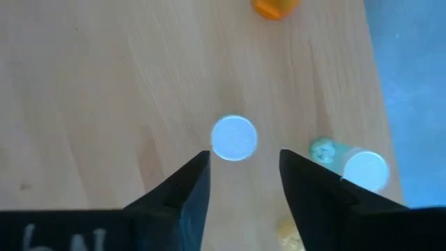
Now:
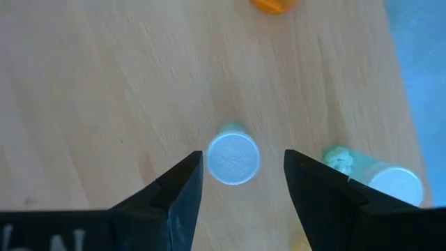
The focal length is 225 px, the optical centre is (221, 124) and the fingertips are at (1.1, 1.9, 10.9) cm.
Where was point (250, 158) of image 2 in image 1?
[249, 139]
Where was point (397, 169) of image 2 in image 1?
[367, 153]
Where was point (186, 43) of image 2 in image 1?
[195, 41]
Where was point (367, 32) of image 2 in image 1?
[352, 41]
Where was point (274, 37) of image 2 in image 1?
[272, 41]
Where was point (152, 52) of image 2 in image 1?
[165, 47]
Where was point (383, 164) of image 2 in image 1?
[357, 148]
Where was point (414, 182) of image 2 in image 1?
[381, 163]
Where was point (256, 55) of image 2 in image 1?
[256, 56]
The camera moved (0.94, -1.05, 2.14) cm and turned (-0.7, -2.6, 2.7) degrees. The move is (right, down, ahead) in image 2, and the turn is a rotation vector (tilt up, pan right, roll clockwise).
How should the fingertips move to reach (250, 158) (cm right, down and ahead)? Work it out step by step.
Same point in image 1: (249, 139)
Lens distortion: small
Corrected for the turn = (249, 139) rotated by (0.7, 2.6, -2.7) degrees = (260, 135)
Parallax in y = 135 - 158 = -23 px
Pixels from centre = 135 - 124 = 11 px
Depth = (focal length · move down - pixels from centre · move ahead) / parallax = (225 · (-1.05) - 11 · 2.14) / (-23) = (-236.25 - 23.54) / (-23) = -259.79 / (-23) = 11.3 cm
Right of the camera = (x - centre x) · depth / focal length = (250 - 221) · 11.3 / 225 = 1.5 cm
Down from the camera = (y - centre y) · depth / focal length = (158 - 124) · 11.3 / 225 = 1.7 cm
Offset = (right, down, depth) - fingertips = (1.5, 1.7, 11.3) - (1.1, 1.9, 10.9) = (0.4, -0.2, 0.4) cm
Between the fingers? yes
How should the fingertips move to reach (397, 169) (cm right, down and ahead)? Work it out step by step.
Same point in image 1: (367, 153)
Lens distortion: small
Corrected for the turn = (367, 153) rotated by (0.7, 2.6, -2.7) degrees = (383, 144)
Parallax in y = 144 - 169 = -25 px
Pixels from centre = 144 - 124 = 20 px
Depth = (focal length · move down - pixels from centre · move ahead) / parallax = (225 · (-1.05) - 20 · 2.14) / (-25) = (-236.25 - 42.8) / (-25) = -279.05 / (-25) = 11.2 cm
Right of the camera ≈ 8.9 cm
Down from the camera ≈ 2.3 cm
Offset = (right, down, depth) - fingertips = (8.9, 2.3, 11.2) - (1.1, 1.9, 10.9) = (7.8, 0.4, 0.3) cm
Between the fingers? no
